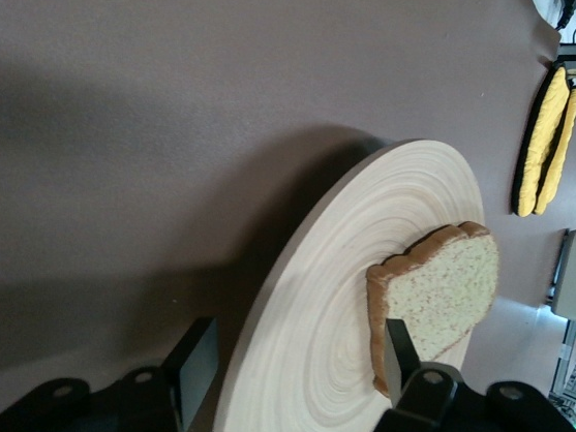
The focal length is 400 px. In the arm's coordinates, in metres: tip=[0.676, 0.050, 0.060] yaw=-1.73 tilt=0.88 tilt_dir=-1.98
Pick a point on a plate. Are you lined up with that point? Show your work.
Plate: pixel (332, 288)
Spot straight below the gripper: (261, 330)
Error right in the picture ≈ 0.078 m
Error up in the picture ≈ -0.020 m (as if seen from straight overhead; perspective puts the point's pixel above the landing spot)
Picture right, in the arm's axes = (cos(yaw), sin(yaw)) = (cos(-1.73), sin(-1.73)) = (-0.159, -0.987)
Picture up, in the arm's axes = (-sin(yaw), cos(yaw)) = (0.987, -0.159)
Move = error right × picture right + error up × picture up = 0.078 × (-0.159, -0.987) + (-0.020) × (0.987, -0.159) = (-0.032, -0.074) m
Goal = tip + move = (0.676, 0.050) + (-0.032, -0.074) = (0.644, -0.024) m
Distance to move = √((-0.032)² + (-0.074)²) = 0.081 m
Lined up (within 0.02 m)? 0.081 ≥ 0.02, so no
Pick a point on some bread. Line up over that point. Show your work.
Bread: pixel (441, 294)
Spot straight below the gripper: (261, 330)
Error right in the picture ≈ 0.183 m
Error up in the picture ≈ -0.060 m (as if seen from straight overhead; perspective puts the point's pixel above the landing spot)
Picture right, in the arm's axes = (cos(yaw), sin(yaw)) = (cos(-1.73), sin(-1.73)) = (-0.159, -0.987)
Picture up, in the arm's axes = (-sin(yaw), cos(yaw)) = (0.987, -0.159)
Move = error right × picture right + error up × picture up = 0.183 × (-0.159, -0.987) + (-0.060) × (0.987, -0.159) = (-0.088, -0.171) m
Goal = tip + move = (0.676, 0.050) + (-0.088, -0.171) = (0.588, -0.121) m
Distance to move = √((-0.088)² + (-0.171)²) = 0.192 m
Lined up already (within 0.02 m)? 0.192 ≥ 0.02, so no
